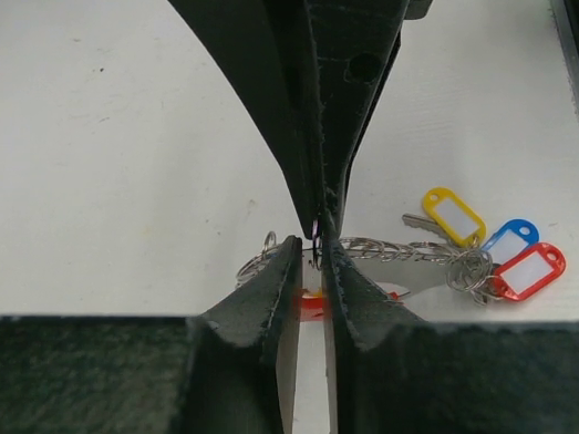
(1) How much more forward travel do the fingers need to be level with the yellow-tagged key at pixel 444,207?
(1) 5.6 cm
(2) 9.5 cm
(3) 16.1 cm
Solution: 2
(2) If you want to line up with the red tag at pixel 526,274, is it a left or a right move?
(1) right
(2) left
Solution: 1
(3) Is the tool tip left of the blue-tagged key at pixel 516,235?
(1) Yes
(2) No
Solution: 1
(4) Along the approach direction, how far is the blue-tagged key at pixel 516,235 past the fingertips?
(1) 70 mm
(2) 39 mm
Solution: 1
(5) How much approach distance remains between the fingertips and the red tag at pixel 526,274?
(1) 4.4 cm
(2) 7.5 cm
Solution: 1
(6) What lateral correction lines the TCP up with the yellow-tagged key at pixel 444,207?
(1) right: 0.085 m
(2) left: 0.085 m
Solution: 1
